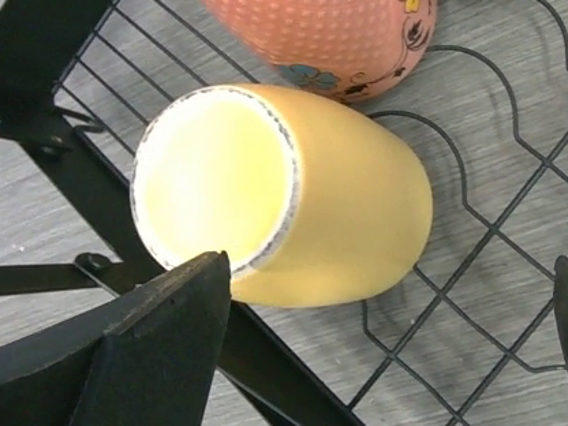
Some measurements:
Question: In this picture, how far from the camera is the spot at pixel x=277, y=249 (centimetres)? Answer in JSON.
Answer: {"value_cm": 17.2}

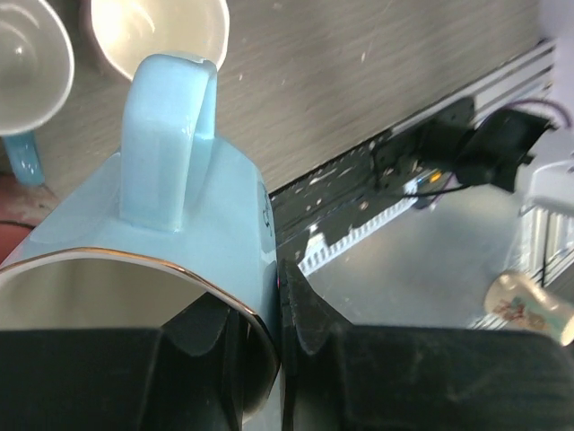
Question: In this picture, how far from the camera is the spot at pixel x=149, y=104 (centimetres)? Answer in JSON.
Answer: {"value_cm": 8.5}

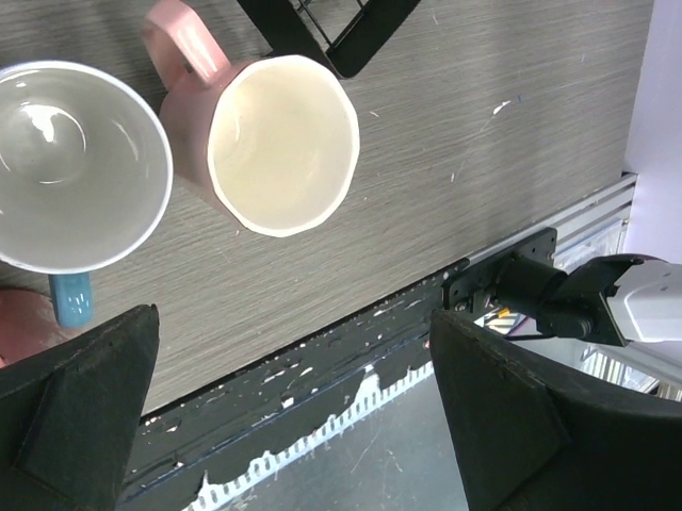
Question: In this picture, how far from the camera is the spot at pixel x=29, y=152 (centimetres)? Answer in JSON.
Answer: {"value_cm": 23.6}

